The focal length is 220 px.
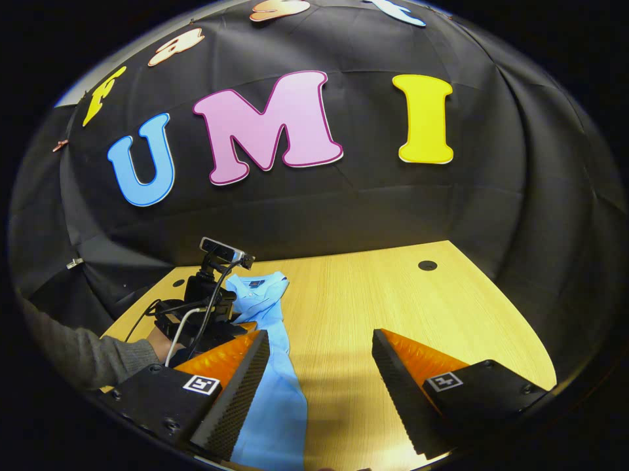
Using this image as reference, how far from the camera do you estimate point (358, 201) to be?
1.795ft

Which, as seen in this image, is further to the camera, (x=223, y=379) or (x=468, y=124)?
(x=468, y=124)

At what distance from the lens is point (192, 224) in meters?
0.593

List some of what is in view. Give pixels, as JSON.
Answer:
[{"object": "shirt", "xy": [277, 398]}, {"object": "grey sleeve", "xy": [87, 356]}]

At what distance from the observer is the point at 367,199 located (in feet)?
1.780

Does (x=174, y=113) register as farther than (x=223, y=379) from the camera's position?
Yes

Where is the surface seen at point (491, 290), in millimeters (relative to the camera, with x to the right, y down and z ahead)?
(380, 131, 316)

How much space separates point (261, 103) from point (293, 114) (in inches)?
3.57

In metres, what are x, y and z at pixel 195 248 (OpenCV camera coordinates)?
(-0.419, 0.048, 0.653)

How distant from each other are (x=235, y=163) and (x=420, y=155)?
0.483 meters

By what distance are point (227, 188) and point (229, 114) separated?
234 millimetres

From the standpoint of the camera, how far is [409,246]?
588 millimetres

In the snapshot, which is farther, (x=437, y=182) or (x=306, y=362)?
(x=437, y=182)

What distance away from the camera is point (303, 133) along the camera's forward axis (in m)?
0.454

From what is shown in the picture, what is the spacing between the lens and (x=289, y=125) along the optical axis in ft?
1.457

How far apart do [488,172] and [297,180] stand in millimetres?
575

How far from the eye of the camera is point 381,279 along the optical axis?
0.467m

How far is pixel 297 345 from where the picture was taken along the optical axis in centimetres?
32.4
